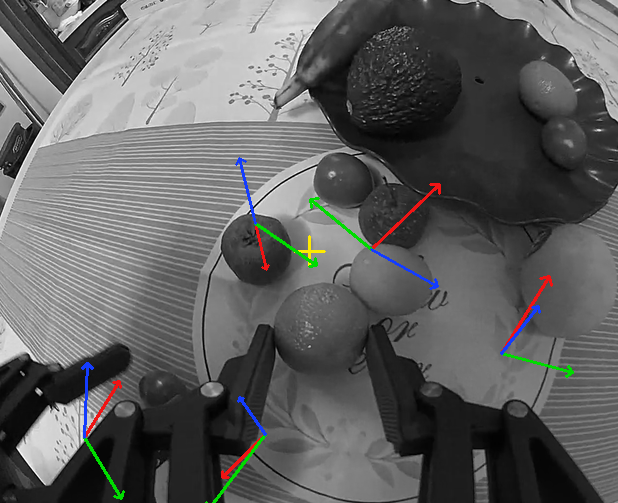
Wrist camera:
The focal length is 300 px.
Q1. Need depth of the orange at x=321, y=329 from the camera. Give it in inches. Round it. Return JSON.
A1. {"estimate_in": 4}

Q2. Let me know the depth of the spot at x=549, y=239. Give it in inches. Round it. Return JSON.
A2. {"estimate_in": 4}

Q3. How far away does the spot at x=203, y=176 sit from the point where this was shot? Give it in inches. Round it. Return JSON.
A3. {"estimate_in": 7}

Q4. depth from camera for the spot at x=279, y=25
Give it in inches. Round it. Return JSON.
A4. {"estimate_in": 9}

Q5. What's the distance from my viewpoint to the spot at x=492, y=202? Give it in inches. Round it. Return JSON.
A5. {"estimate_in": 5}

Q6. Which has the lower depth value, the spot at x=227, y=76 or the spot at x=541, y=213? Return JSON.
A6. {"estimate": "spot at x=541, y=213"}

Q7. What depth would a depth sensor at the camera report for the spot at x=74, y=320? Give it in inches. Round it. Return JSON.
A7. {"estimate_in": 7}

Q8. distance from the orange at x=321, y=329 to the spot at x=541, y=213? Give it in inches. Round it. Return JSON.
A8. {"estimate_in": 5}

